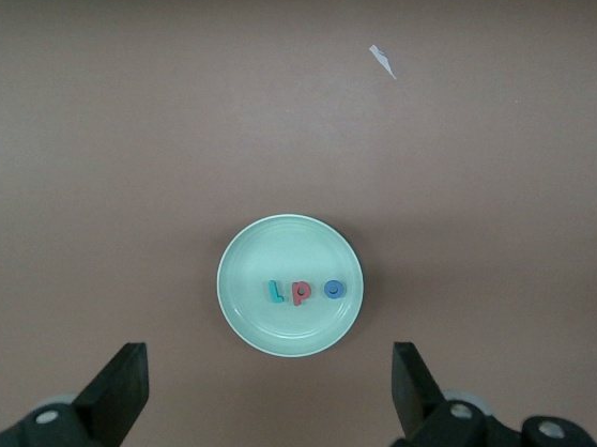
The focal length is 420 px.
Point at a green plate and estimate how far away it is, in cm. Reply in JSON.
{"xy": [284, 251], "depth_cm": 57.3}
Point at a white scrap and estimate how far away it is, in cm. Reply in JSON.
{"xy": [373, 48], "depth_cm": 54.7}
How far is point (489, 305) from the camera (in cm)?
56.5
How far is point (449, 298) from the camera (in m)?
0.57
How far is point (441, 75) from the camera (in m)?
0.54
